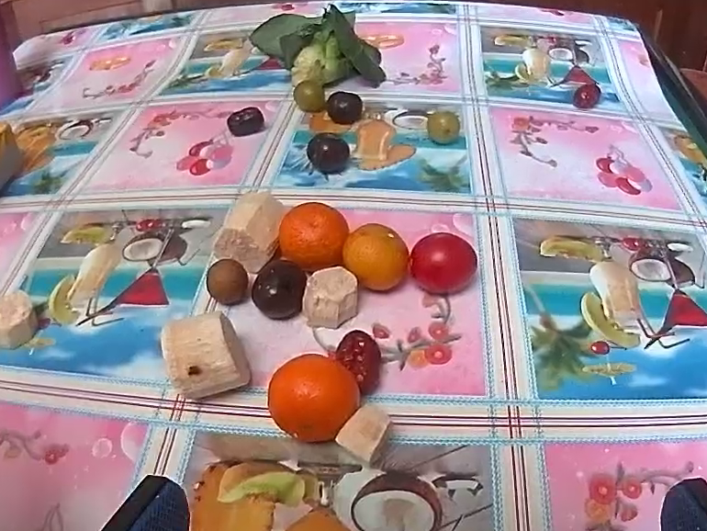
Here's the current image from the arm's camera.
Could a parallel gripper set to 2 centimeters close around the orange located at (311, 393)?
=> No.
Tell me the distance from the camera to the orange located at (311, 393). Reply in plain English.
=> It's 20.3 centimeters away.
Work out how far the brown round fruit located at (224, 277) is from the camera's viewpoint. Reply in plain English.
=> Maybe 25.7 centimeters.
